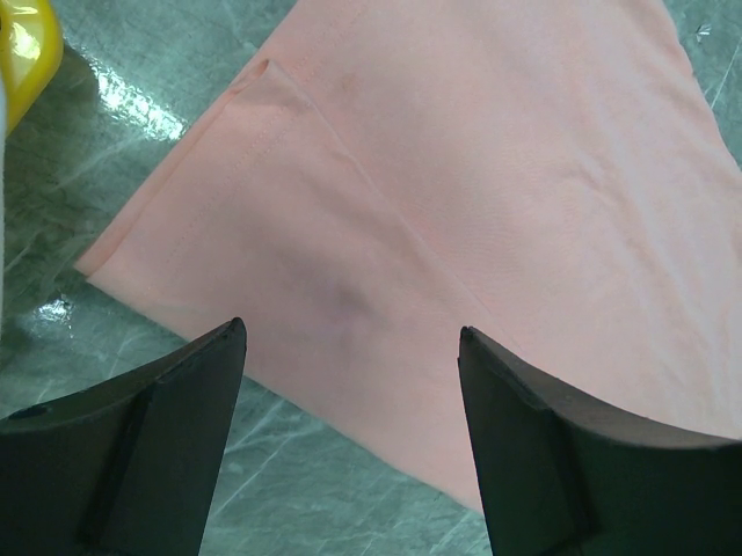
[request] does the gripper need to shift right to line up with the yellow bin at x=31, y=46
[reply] No
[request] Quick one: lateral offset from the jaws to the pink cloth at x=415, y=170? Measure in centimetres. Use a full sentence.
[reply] Measured sideways from the fingers, the position of the pink cloth is 2.9 centimeters to the right.
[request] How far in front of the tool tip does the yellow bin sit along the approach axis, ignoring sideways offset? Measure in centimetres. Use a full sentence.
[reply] Projected onto the approach axis, the distance from the fingertips to the yellow bin comes to 4.2 centimeters.
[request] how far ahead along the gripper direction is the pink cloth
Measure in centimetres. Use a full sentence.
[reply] The approach-axis offset between the TCP and the pink cloth is 12.2 centimeters.
